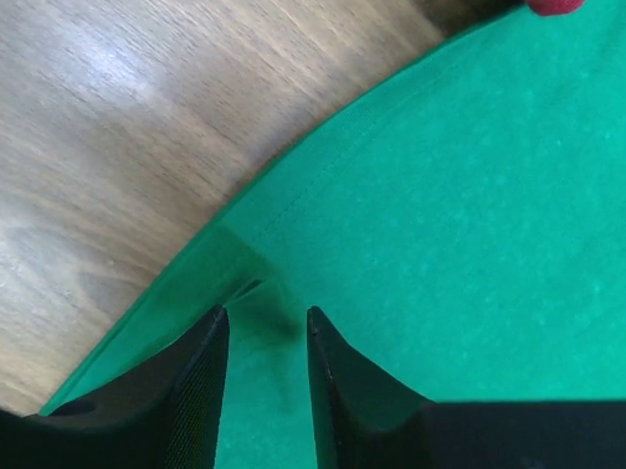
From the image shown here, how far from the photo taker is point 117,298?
15.1 cm

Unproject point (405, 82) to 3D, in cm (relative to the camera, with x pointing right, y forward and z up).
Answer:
(2.9, 16.0, 4.9)

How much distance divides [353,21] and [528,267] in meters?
0.110

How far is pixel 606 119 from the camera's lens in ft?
0.601

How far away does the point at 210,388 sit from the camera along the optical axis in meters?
0.113

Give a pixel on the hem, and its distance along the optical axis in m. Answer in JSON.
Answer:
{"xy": [258, 233], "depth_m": 0.157}

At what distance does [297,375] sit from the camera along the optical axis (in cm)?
17.2

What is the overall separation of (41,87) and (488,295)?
0.165 m

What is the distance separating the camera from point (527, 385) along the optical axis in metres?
0.201

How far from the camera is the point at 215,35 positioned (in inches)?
5.66

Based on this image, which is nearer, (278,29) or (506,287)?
(278,29)

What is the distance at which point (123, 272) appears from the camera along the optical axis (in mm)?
150

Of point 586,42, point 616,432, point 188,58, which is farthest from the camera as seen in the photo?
point 586,42

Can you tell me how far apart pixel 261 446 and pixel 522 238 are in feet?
0.405

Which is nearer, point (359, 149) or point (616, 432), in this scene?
point (616, 432)

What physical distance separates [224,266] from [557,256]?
0.127 m

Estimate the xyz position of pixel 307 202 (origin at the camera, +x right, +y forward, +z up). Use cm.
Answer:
(-0.2, 16.0, 1.0)

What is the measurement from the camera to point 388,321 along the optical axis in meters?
0.177
